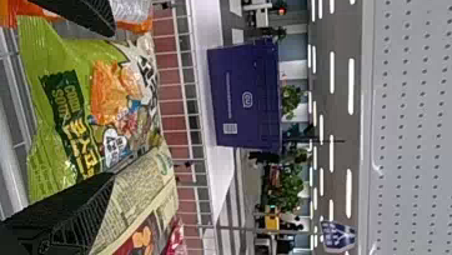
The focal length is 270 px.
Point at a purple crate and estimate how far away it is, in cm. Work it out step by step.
Position in the image: (242, 64)
Opposite edges: (242, 45), (247, 147)
Size in the image = √((247 - 242)² + (147 - 45)²) = 102 px
True size ≈ 50.2 cm
Distance from the camera = focal length · true size / size in the image = 270 · 50.2 / 102 = 132.9 cm
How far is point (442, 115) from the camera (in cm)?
38.6
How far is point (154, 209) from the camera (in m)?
0.360
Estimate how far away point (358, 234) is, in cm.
43.9
